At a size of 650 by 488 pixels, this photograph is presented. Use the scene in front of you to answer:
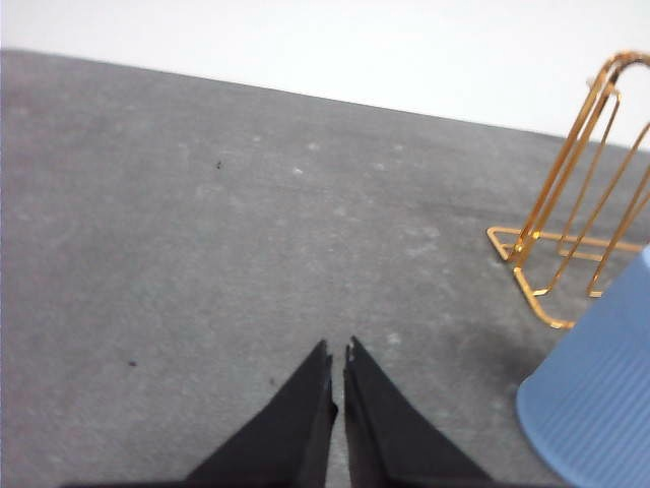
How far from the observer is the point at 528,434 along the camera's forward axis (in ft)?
0.823

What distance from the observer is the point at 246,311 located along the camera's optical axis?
0.955 ft

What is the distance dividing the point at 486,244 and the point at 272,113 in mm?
332

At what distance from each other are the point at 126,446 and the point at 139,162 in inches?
11.43

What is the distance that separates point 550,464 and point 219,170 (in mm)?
353

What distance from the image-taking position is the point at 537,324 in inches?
13.13

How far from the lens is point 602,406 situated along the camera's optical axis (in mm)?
217

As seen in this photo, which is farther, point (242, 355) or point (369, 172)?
point (369, 172)

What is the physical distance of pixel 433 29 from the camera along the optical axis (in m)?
0.655

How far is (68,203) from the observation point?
352 mm

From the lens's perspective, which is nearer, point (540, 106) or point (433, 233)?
point (433, 233)

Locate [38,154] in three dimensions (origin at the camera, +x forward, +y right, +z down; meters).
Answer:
(0.405, -0.262, -0.078)

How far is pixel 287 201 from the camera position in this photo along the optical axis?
1.366ft

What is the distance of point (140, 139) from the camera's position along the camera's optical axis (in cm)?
46.6

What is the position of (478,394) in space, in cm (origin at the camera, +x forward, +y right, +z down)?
(27.0, 8.2, 8.8)

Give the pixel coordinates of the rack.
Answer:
(569, 203)

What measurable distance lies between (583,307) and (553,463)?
15.8 cm

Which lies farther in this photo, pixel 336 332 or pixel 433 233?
pixel 433 233
